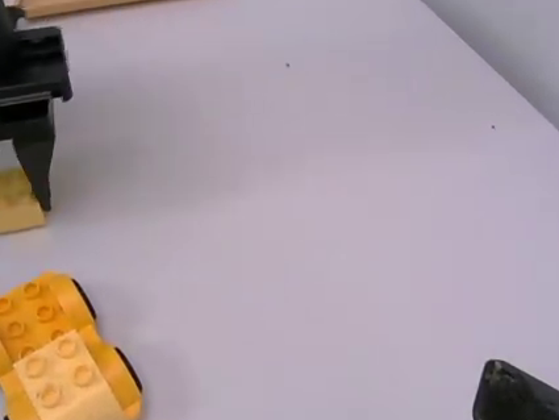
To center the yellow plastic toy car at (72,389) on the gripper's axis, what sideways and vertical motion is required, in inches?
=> 2.7 in left / 4.0 in down.
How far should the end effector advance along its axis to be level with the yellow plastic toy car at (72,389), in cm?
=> 10.0 cm forward.
